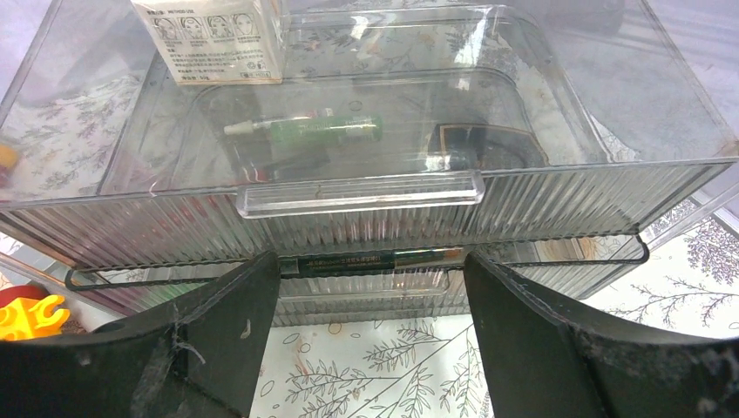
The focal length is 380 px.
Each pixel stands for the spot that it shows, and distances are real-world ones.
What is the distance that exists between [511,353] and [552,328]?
0.03 meters

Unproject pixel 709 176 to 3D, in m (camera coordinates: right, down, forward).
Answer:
(0.111, -0.012, 0.123)

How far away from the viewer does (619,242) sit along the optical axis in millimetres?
155

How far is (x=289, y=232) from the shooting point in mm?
138

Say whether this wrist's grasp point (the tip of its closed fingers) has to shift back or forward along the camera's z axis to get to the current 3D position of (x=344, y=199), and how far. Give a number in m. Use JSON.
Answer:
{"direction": "back", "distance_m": 0.040}

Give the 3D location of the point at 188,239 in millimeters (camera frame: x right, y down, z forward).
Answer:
(-68, 10, 139)

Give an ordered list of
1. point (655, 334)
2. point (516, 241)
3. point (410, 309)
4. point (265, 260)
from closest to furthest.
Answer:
point (655, 334) → point (265, 260) → point (516, 241) → point (410, 309)

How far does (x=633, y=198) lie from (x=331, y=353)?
0.606ft

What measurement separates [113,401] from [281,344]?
7.56 inches

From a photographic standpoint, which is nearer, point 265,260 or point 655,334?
point 655,334

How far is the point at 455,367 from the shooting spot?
0.23m

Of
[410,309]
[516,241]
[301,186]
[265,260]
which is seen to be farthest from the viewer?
[410,309]

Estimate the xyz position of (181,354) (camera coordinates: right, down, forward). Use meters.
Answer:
(-0.039, 0.029, 0.075)

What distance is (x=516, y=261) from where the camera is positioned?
0.516ft

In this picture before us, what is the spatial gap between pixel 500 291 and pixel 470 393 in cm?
14.8

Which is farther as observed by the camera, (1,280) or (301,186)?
(1,280)

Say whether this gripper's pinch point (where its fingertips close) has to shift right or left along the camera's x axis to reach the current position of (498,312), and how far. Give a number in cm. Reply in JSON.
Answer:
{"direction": "right", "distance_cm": 3.7}

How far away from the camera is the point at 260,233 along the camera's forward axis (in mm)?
138

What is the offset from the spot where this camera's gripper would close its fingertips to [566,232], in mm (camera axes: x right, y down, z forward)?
(78, -10, 1)

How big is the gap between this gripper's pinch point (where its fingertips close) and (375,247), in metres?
0.005

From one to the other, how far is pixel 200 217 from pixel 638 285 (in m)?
0.28

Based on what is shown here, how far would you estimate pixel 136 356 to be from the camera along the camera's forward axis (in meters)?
0.06

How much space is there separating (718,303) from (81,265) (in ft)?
1.21

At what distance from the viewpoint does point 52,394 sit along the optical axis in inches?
1.96

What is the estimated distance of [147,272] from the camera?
0.15 meters

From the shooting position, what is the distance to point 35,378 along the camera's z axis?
47 mm

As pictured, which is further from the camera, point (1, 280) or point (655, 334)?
point (1, 280)
